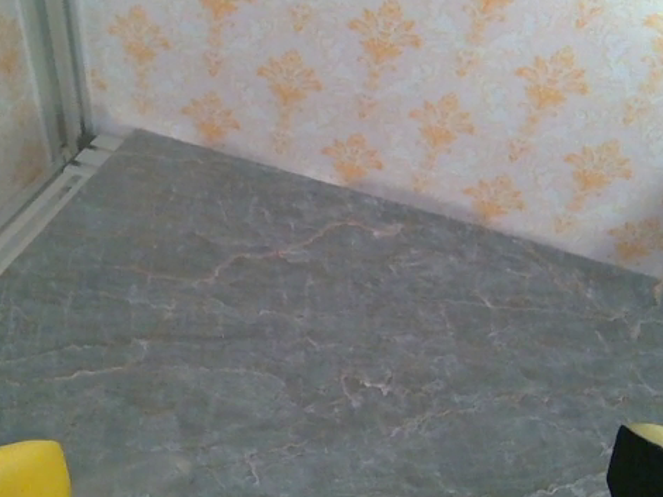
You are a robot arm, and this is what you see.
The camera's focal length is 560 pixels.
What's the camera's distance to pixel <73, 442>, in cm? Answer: 33.2
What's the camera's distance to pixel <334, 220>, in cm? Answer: 52.1
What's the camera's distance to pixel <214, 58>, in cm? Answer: 50.0
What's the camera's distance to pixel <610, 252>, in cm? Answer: 54.5
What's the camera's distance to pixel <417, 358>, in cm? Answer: 42.5
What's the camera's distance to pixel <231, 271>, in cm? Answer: 45.3
